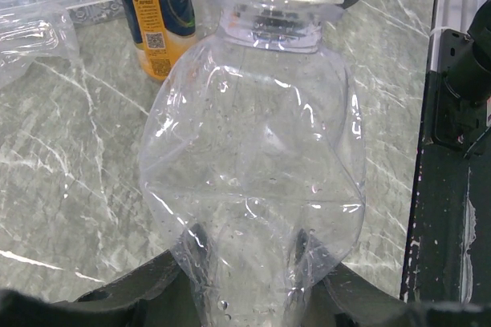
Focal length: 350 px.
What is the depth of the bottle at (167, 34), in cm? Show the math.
True span ≈ 6.4 cm
Edges: (134, 42), (195, 28)
Apparent span = √((195 − 134)² + (42 − 28)²) = 63 px
Depth = focal length × true span ÷ apparent span = 350 × 6.4 ÷ 63 = 35.6 cm
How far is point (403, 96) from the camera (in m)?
0.46
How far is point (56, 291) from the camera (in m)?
0.32
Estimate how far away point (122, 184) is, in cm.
36.4
